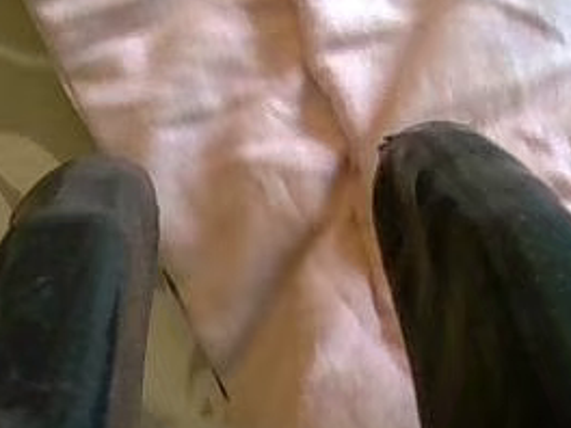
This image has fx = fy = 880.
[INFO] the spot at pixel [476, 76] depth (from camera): 16.9 cm.
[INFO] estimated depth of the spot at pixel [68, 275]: 7.1 cm.
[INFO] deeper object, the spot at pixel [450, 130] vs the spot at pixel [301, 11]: The spot at pixel [301, 11].
